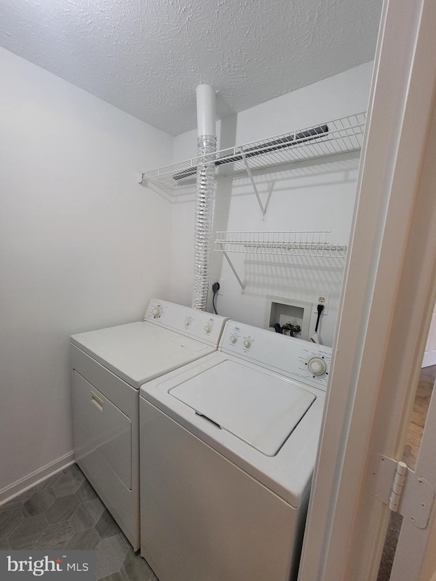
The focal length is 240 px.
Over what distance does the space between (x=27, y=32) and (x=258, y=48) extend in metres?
1.09

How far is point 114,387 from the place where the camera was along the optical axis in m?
1.18

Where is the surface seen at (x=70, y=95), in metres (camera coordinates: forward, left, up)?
(1.46, 0.91, 1.20)

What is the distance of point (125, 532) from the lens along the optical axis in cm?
125

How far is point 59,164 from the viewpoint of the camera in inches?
57.4

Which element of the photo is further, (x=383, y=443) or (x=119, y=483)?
(x=119, y=483)

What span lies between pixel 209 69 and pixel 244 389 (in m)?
1.65

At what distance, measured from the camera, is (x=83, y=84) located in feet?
4.81

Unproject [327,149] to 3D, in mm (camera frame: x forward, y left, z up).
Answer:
(1311, -604, 779)

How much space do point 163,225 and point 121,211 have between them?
1.24 feet

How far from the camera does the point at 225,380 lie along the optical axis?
1.13 meters

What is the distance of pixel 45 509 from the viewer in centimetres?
139

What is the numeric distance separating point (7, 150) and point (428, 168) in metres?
1.80

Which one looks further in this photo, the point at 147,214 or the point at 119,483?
the point at 147,214

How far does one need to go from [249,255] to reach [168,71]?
3.75 ft

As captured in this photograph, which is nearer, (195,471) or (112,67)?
(195,471)

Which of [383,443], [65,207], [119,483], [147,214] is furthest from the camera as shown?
[147,214]

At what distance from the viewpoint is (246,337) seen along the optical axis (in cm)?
136

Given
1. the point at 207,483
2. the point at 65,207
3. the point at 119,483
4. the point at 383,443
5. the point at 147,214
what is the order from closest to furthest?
the point at 383,443 → the point at 207,483 → the point at 119,483 → the point at 65,207 → the point at 147,214

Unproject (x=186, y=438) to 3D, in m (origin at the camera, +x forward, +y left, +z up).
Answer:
(0.86, 0.12, -0.54)

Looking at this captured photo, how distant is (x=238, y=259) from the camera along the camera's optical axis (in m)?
1.75

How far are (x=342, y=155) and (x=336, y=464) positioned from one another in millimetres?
1425

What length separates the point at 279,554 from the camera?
662 millimetres
